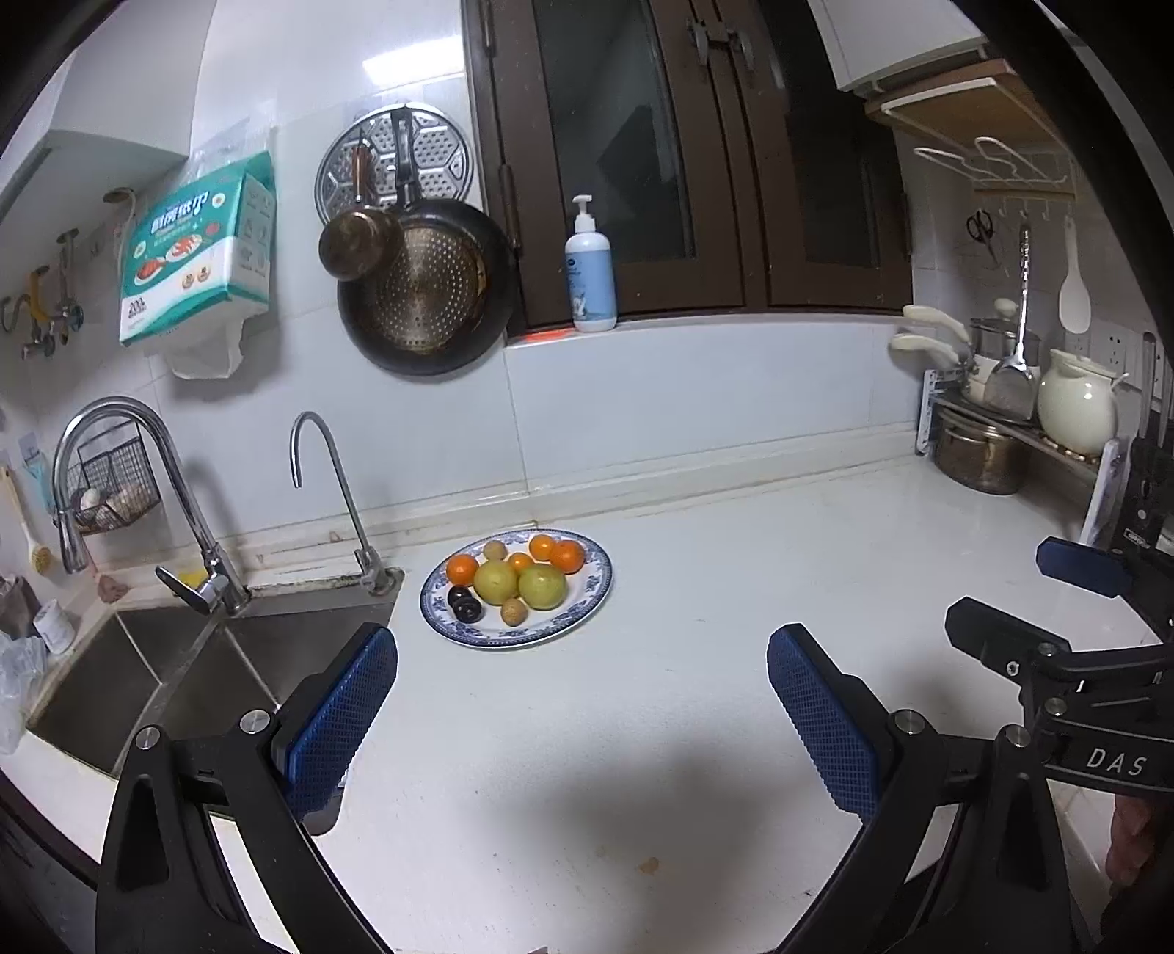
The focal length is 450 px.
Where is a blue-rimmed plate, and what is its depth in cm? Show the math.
Position in the image: (588, 584)
Edge pixels: (421, 607), (611, 568)
Size in the image = √((611 - 421)² + (607 - 568)²) = 194 px
Actual size ≈ 21.5 cm
Distance from the camera = focal length · actual size / size in the image = 450 · 21.5 / 194 = 49.9 cm
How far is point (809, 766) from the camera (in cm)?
25.1
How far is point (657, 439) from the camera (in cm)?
62.2
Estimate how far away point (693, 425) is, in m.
0.620
